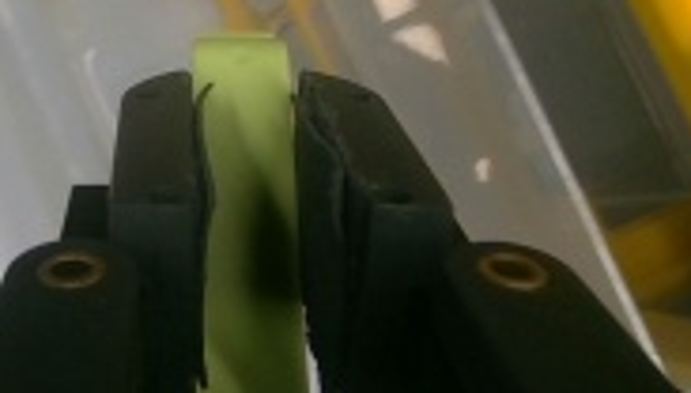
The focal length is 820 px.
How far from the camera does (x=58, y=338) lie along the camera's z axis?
0.203 ft

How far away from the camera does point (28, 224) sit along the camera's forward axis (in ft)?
1.29

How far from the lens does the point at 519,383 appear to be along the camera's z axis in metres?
0.06

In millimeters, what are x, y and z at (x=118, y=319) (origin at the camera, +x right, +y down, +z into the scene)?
(-18, 10, 65)

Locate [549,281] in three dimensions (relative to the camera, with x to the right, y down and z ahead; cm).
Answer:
(1.7, 0.7, 7.7)

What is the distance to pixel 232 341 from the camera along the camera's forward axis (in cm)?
9.8

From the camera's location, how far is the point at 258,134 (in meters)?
0.10

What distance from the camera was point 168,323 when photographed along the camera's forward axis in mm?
80

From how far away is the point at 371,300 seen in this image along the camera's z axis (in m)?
0.08

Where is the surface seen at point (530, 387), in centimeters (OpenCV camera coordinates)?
(1.2, 1.3, 6.2)

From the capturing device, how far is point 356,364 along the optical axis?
3.27 inches

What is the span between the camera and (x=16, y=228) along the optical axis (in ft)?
1.29
